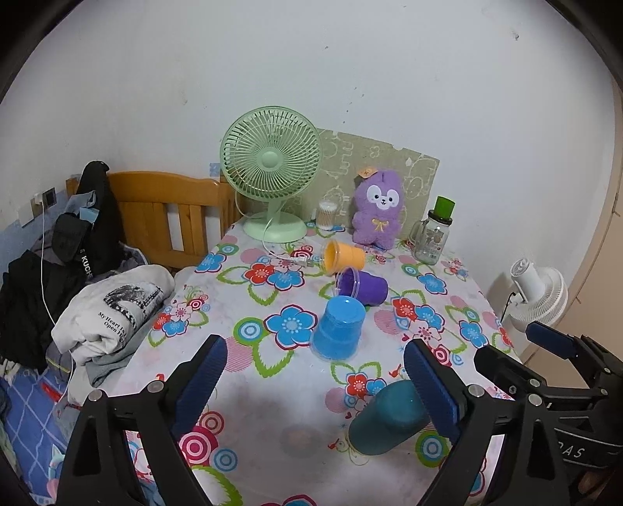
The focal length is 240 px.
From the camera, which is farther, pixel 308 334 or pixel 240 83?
pixel 240 83

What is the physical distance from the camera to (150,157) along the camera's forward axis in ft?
2.013

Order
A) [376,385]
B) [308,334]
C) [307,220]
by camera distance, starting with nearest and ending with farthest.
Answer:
[376,385], [308,334], [307,220]

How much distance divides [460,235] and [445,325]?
0.444 m

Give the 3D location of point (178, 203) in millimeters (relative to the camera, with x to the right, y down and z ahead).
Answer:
(-443, -225, 675)

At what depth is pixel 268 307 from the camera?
1.314 feet

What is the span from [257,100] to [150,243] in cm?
65.0

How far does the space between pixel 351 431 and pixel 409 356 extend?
7.22 inches

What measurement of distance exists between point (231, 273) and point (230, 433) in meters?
0.313

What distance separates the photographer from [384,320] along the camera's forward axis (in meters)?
0.413

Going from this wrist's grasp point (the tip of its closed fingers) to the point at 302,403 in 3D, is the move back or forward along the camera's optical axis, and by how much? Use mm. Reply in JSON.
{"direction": "forward", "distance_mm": 135}

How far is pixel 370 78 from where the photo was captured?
48.0cm

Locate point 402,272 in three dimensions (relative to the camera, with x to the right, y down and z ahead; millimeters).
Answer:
(217, 2, 560)

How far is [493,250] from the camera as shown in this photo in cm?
72.5

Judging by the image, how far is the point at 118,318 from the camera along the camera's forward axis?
14.75 inches

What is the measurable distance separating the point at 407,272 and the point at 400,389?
0.424m

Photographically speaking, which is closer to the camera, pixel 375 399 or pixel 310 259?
pixel 375 399

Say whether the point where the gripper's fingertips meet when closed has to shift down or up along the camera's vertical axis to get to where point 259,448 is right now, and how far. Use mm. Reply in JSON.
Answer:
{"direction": "down", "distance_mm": 161}

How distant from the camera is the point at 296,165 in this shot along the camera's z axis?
17.97 inches

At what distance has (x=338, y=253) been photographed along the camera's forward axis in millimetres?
467

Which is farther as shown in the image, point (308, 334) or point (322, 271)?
point (322, 271)

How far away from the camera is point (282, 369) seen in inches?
11.98

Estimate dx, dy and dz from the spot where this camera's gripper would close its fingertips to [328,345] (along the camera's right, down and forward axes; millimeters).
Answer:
(20, 65, 182)

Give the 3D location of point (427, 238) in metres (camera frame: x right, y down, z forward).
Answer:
(0.303, -0.090, 0.584)

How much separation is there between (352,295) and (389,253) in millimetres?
299

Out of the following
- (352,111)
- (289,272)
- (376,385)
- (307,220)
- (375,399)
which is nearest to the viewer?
(375,399)

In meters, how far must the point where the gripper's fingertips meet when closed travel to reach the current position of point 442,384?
0.075
